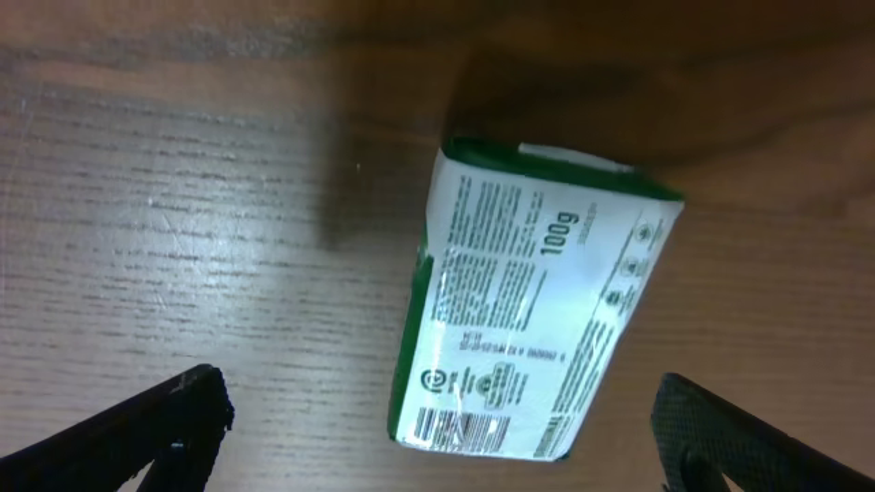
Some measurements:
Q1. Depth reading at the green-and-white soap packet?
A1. 10.8 cm

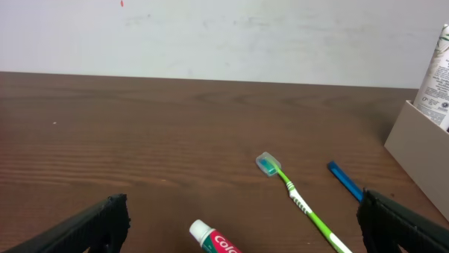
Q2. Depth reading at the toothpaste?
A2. 23.3 cm

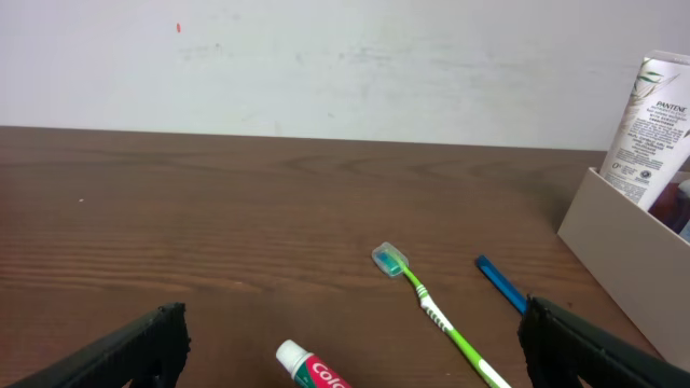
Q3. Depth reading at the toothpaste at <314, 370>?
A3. 23.2 cm

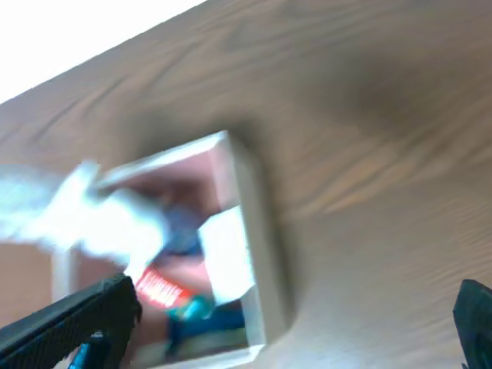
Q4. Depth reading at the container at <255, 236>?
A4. 31.5 cm

